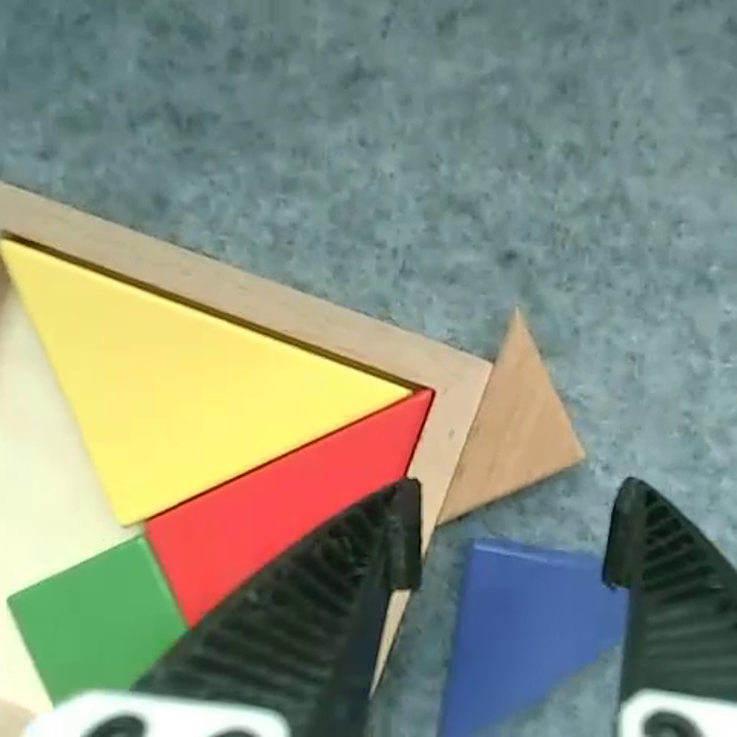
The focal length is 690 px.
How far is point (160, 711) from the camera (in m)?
0.072
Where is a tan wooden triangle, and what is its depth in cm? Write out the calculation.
Pixel: (510, 423)
Edges: (477, 416), (584, 455)
Size in the image = √((584 − 477)² + (455 − 416)²) = 114 px
Real size ≈ 2.4 cm
Distance = focal length × real size ÷ size in the image = 690 × 2.4 ÷ 114 = 14.5 cm
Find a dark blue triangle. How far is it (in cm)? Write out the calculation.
Pixel: (525, 630)
Edges: (455, 634), (594, 659)
Size in the image = √((594 − 455)² + (659 − 634)²) = 141 px
Real size ≈ 2.9 cm
Distance = focal length × real size ÷ size in the image = 690 × 2.9 ÷ 141 = 14.2 cm
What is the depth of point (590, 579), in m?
0.142
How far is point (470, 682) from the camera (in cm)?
14.4
